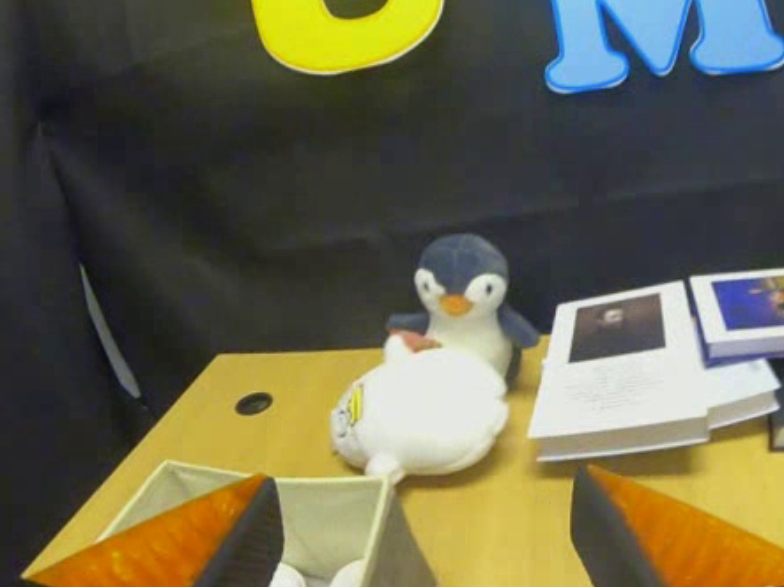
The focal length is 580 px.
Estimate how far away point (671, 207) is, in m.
0.79
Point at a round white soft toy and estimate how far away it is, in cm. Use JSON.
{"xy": [420, 414], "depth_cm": 54.7}
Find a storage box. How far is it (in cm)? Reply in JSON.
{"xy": [342, 511], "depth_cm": 37.8}
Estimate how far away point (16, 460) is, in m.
0.81
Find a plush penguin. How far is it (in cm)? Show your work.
Pixel: (468, 320)
Endpoints: (417, 274), (537, 334)
Span in pixels = sqrt((537 - 417)^2 + (334 - 274)^2) = 134 px
Real span: about 15.9 cm
Depth = focal length * real span / span in pixels = 580 * 15.9 / 134 = 68.8 cm
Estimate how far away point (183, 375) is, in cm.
107.3
